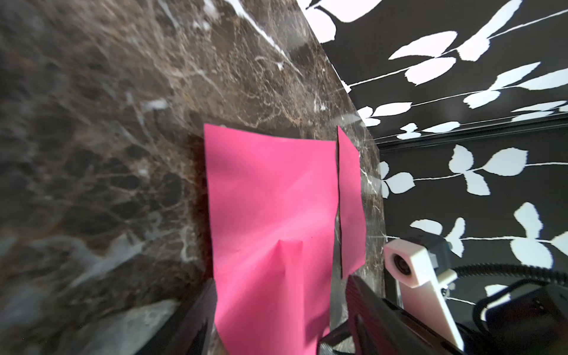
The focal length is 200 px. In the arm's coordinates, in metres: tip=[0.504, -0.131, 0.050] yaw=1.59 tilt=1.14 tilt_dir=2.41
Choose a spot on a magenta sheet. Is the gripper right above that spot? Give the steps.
Magenta sheet: pixel (271, 176)
Where the gripper would land: (235, 277)
Gap right in the picture ≈ 0.029 m
Gap up in the picture ≈ 0.059 m
Picture right, in the arm's axes = (cos(yaw), sin(yaw)) = (cos(1.59), sin(1.59)) = (-0.019, 1.000)
Picture up, in the arm's axes = (-sin(yaw), cos(yaw)) = (-1.000, -0.019)
Move = gap right × picture right + gap up × picture up = 0.029 × (-0.019, 1.000) + 0.059 × (-1.000, -0.019) = (-0.060, 0.028) m
Goal = tip + move = (0.504, -0.131) + (-0.060, 0.028) = (0.444, -0.103) m
Distance to move = √((-0.060)² + 0.028²) = 0.066 m
Lined up (within 0.02 m)? 0.066 ≥ 0.02, so no
